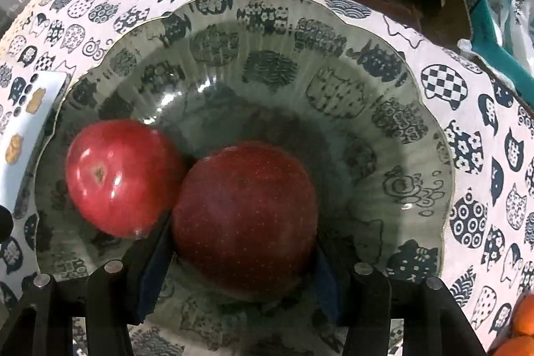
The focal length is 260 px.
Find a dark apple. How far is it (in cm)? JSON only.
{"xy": [244, 217], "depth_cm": 8.7}
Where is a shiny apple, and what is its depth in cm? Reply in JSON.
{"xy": [120, 176], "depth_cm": 12.1}
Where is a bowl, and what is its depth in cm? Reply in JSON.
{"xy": [407, 118], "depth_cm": 14.6}
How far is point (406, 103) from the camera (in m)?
0.150
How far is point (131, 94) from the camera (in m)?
0.205
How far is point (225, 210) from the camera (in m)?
0.089
